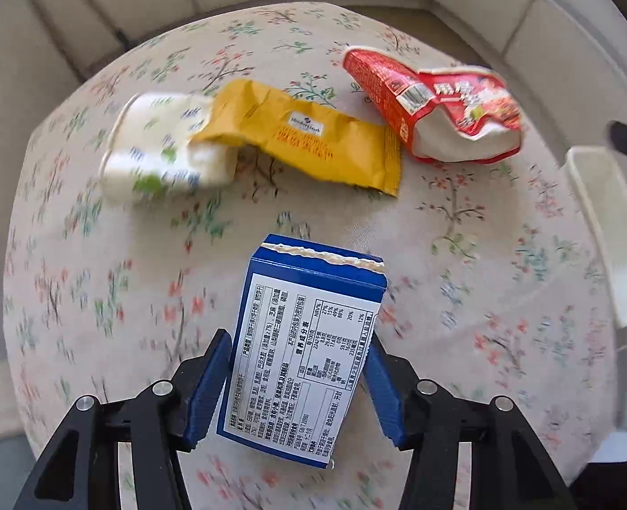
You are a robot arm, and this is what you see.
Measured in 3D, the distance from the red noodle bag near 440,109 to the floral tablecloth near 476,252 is 10 centimeters.
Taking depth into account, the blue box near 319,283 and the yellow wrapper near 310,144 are 10 centimeters apart.
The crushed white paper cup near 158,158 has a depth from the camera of 14 centimeters.
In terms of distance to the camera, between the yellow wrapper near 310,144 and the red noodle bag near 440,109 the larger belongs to the yellow wrapper.
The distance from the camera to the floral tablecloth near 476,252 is 17 centimeters.
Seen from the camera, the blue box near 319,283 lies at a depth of 10 centimeters.
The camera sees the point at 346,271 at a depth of 10 centimeters.
